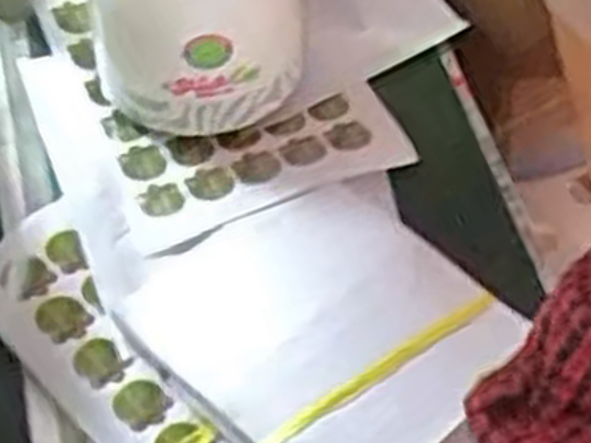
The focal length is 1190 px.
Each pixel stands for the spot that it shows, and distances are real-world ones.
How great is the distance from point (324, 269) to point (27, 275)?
0.210m

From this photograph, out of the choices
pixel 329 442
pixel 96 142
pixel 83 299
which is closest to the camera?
pixel 329 442

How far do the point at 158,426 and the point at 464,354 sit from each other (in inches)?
8.13

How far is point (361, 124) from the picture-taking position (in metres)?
0.929

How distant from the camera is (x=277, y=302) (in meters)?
0.807

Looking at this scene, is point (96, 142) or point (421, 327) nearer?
point (421, 327)

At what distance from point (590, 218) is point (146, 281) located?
0.584m

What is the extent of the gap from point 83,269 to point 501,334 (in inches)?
11.75

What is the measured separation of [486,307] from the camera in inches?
31.41

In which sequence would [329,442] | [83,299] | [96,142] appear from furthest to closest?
[96,142], [83,299], [329,442]

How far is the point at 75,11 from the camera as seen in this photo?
1.032 m

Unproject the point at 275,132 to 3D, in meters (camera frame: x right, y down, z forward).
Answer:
(-0.015, -0.069, 0.932)

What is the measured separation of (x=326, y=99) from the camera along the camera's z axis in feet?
3.118

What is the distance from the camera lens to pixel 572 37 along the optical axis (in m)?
0.945

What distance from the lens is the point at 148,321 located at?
0.827m

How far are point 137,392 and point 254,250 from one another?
0.131 meters

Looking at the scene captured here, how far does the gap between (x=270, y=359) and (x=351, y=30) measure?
0.318 m

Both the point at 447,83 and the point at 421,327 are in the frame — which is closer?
the point at 421,327

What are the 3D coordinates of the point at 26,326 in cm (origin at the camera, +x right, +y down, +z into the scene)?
(-18.2, 7.1, 82.4)

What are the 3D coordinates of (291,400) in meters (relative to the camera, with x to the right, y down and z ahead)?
(-0.002, 0.116, 0.766)

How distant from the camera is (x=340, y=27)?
0.968 m

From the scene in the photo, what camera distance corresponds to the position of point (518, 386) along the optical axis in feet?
1.644

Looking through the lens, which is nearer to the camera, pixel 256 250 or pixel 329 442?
pixel 329 442
